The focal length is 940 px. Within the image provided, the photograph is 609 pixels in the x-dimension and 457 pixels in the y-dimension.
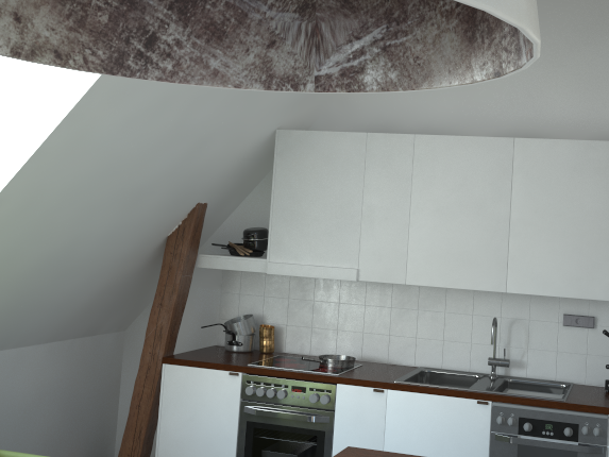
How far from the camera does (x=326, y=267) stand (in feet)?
19.0

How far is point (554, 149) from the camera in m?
5.36

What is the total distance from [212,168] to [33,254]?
1.24 m

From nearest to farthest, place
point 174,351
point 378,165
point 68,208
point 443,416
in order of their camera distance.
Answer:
1. point 68,208
2. point 443,416
3. point 378,165
4. point 174,351

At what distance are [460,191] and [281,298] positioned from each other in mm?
1538

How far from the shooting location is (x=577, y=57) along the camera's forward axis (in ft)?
18.9

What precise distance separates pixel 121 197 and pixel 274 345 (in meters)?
1.79

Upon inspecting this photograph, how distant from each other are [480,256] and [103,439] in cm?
294

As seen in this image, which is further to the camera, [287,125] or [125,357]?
[125,357]

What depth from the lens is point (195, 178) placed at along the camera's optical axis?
5623 millimetres

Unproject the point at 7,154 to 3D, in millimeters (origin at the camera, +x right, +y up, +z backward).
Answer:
(-1297, 327, -4206)

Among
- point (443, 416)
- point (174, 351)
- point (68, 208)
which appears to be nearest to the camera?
point (68, 208)

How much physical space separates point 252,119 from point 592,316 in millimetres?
2382

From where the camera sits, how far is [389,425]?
211 inches

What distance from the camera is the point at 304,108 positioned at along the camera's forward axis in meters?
6.03

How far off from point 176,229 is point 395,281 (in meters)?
1.42

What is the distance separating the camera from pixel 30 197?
14.5ft

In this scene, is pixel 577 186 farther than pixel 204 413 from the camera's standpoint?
No

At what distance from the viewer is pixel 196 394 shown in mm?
5776

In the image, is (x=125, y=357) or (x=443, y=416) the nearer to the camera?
(x=443, y=416)

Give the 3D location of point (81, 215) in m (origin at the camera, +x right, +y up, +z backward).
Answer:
(-1.15, 0.07, -4.94)

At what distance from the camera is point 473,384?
5.90 meters

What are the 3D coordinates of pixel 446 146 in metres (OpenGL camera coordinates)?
(0.85, 0.49, -5.57)
